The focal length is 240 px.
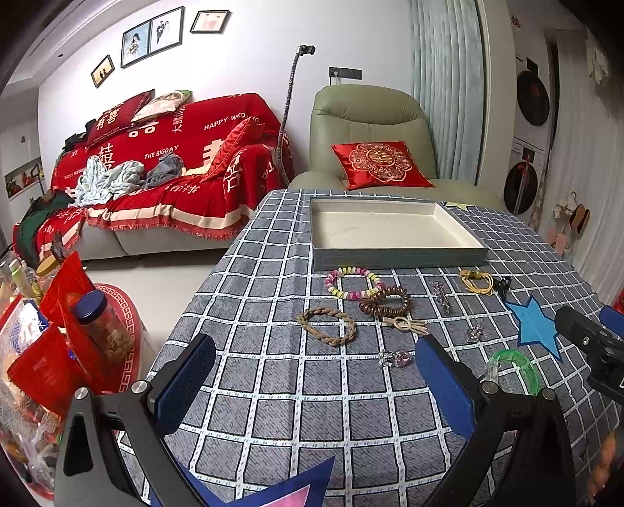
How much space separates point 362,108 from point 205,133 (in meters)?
1.039

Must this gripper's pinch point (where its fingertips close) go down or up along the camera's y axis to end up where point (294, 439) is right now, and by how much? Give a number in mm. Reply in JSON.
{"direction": "down", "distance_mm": 98}

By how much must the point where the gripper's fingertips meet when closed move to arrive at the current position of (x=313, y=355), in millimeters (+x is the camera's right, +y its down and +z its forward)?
(-1, 50, 90)

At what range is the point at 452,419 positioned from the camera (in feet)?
0.209

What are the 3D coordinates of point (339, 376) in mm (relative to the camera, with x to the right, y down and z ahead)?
(22, 98, 199)

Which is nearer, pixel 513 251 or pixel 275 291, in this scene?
pixel 275 291

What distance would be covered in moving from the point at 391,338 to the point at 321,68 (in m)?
1.953

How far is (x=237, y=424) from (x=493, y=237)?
1.887 ft

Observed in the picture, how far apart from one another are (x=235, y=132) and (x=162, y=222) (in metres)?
0.567

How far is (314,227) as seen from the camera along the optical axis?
1.416ft

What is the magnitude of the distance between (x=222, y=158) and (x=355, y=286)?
1.057 metres

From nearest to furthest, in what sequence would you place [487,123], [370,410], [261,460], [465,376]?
[465,376] → [261,460] → [370,410] → [487,123]

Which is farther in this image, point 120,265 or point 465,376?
point 120,265

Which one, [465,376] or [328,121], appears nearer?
[465,376]

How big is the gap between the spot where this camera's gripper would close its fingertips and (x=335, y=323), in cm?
12.8

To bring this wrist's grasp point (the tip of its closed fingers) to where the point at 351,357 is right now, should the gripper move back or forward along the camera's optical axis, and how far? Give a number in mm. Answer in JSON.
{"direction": "forward", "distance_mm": 86}

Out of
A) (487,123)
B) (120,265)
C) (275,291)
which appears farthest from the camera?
(120,265)

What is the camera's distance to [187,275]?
3.956 feet

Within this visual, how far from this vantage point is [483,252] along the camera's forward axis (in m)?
0.322

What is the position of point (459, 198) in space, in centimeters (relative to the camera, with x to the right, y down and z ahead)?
(63.4, -30.2, 89.1)

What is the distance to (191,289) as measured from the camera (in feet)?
3.673

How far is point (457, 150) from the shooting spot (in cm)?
111.8

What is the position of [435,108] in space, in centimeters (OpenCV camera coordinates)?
(80.4, -105.5, 119.4)

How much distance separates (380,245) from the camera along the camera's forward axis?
0.378 m

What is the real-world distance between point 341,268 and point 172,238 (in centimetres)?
109.7

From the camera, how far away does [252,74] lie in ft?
4.453

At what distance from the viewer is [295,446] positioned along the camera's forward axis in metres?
0.145
